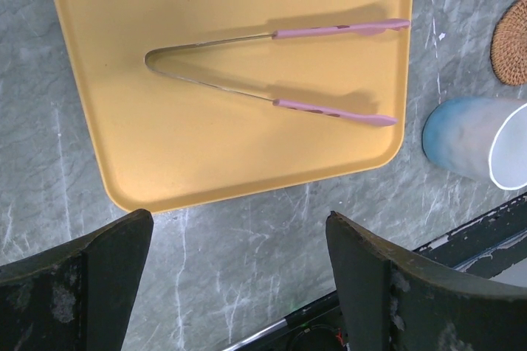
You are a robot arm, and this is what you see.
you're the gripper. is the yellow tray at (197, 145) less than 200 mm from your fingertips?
yes
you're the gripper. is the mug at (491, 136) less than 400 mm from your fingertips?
yes
